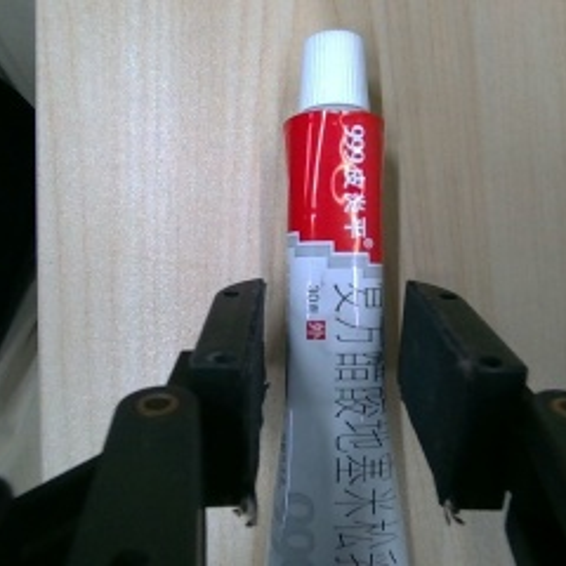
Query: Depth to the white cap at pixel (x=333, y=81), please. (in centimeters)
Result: 10.6 cm.
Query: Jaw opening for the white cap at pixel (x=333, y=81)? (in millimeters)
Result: 13 mm.
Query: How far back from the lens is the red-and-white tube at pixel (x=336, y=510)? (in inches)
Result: 4.0 in.
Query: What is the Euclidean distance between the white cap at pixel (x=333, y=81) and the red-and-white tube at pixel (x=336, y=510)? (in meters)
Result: 0.087 m.
